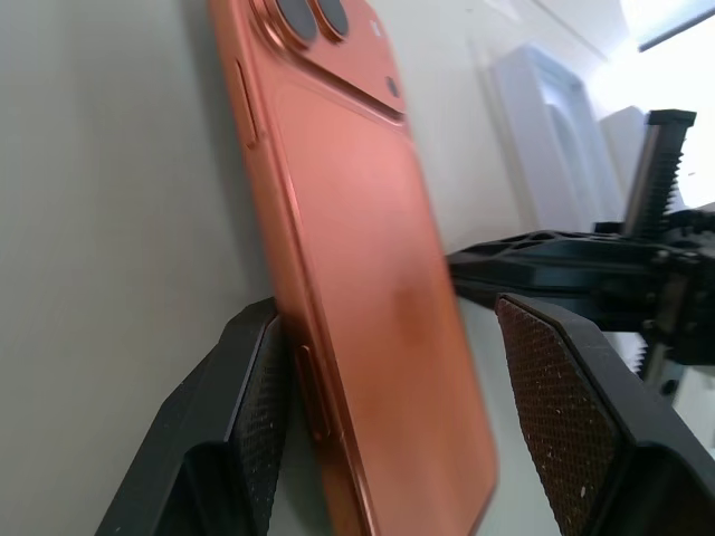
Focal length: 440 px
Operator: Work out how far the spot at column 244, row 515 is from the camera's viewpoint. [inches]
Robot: 2.6 inches
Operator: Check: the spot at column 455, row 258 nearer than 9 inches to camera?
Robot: Yes
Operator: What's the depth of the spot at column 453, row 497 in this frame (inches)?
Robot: 4.7 inches
